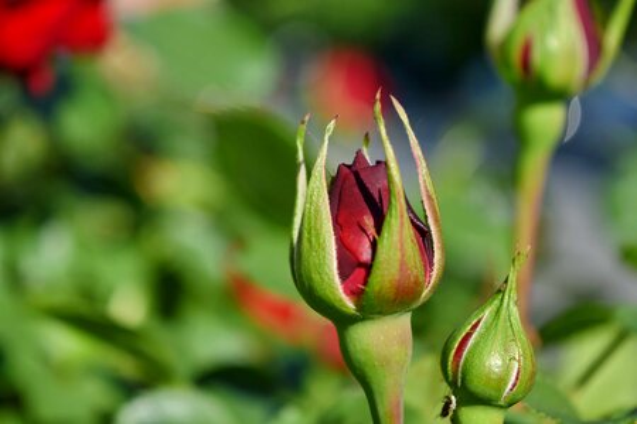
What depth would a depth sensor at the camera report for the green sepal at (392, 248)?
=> 37.1cm.
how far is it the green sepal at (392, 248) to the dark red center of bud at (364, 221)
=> 0.8cm.
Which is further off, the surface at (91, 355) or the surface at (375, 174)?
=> The surface at (91, 355).
